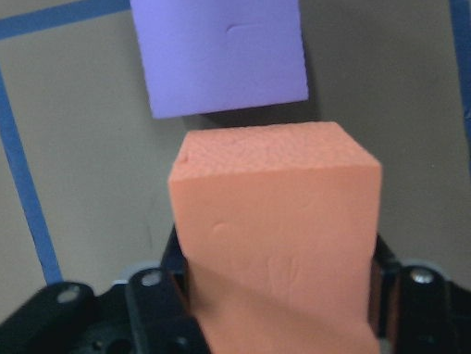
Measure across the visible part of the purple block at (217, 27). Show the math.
Real span ~ 6.0 cm
Edge pixels: (138, 38), (299, 17)
Span in pixels = sqrt((299 - 138)**2 + (38 - 17)**2) = 162 px
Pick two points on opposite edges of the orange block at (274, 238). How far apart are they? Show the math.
Real span ~ 5.4 cm
Edge pixels: (179, 238), (375, 238)
Span in pixels = 375 - 179 = 196 px
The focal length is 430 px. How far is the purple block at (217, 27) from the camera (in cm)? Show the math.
Depth = focal length * real span / span in pixels = 430 * 6.0 / 162 = 15.9 cm
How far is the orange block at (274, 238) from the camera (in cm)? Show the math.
Depth = focal length * real span / span in pixels = 430 * 5.4 / 196 = 11.8 cm
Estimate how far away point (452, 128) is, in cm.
22.7
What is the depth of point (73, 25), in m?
0.22
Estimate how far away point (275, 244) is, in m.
0.12
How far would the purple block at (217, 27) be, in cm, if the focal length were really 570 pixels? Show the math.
Depth = focal length * real span / span in pixels = 570 * 6.0 / 162 = 21.1 cm
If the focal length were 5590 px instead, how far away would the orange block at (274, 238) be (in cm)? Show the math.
Depth = focal length * real span / span in pixels = 5590 * 5.4 / 196 = 154.0 cm
